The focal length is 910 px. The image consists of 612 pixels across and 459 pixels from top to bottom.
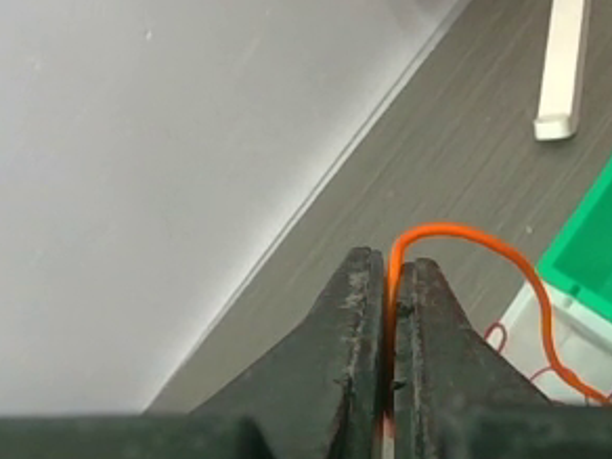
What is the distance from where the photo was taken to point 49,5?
66.8cm

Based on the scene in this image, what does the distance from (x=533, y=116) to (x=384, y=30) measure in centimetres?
17.3

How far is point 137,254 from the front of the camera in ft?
2.674

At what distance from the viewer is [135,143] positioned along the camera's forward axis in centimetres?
76.0

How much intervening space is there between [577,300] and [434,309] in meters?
0.503

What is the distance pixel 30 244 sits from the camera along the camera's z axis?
0.754m

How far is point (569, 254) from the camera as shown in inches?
24.04

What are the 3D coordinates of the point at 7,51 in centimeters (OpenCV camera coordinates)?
(-21.4, -13.0, 67.0)

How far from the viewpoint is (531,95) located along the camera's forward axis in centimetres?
77.3

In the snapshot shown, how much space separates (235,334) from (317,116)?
217 millimetres

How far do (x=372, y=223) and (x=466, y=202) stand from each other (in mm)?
95

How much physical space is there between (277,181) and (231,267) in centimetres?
9.3

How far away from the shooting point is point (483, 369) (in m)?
0.092

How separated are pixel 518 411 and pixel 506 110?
0.773 metres

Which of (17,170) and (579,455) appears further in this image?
(17,170)

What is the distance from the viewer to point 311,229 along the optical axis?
86.1cm

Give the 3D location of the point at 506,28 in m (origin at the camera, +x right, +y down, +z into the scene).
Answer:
(0.187, -0.187, 0.817)

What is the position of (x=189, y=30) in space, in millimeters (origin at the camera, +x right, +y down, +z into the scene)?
(-93, -162, 738)

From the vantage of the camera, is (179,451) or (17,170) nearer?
(179,451)

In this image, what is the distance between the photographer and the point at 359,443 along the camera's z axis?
0.079 metres
